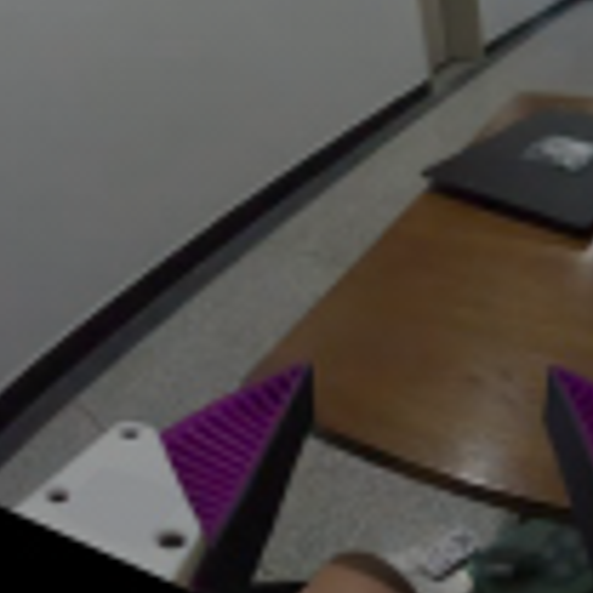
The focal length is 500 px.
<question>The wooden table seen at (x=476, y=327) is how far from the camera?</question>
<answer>39.2 cm</answer>
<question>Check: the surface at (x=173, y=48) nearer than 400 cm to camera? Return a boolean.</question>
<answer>True</answer>
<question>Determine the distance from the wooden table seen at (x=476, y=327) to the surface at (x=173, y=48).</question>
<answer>170.8 cm</answer>
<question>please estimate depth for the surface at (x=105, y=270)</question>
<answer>180.5 cm</answer>
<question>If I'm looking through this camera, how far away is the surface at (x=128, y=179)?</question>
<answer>175.4 cm</answer>
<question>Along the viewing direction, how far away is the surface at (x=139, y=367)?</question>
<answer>174.4 cm</answer>
